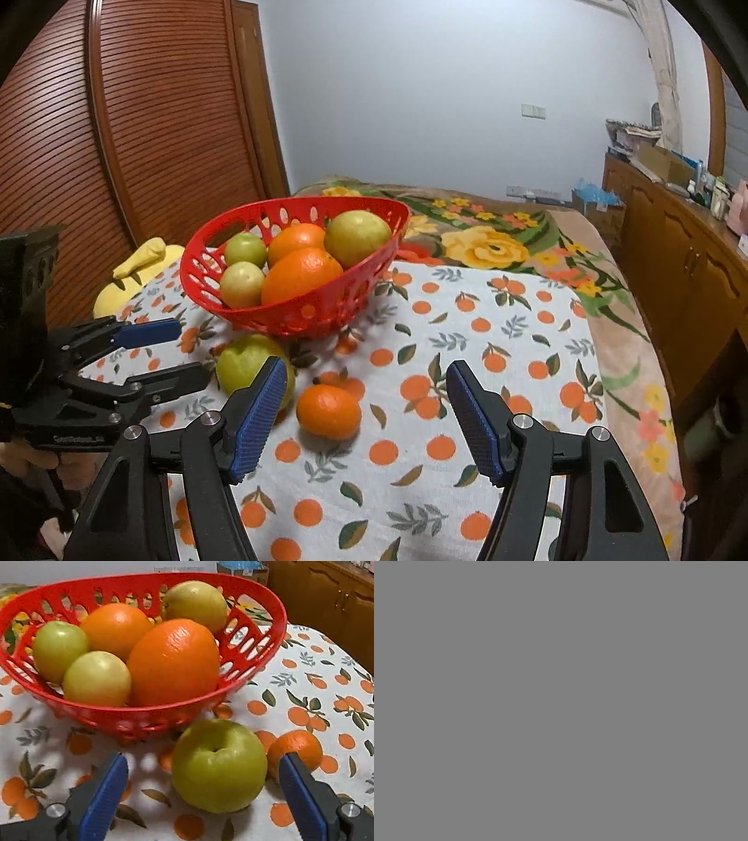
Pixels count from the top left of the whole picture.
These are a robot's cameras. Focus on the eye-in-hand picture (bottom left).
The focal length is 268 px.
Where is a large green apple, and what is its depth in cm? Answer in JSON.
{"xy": [218, 766], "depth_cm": 14.5}
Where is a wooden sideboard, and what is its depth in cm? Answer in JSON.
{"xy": [338, 602], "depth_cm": 132.1}
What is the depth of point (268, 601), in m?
0.234
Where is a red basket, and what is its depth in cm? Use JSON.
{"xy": [138, 581], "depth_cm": 30.0}
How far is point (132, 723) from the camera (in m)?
0.153
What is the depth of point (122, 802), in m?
0.176
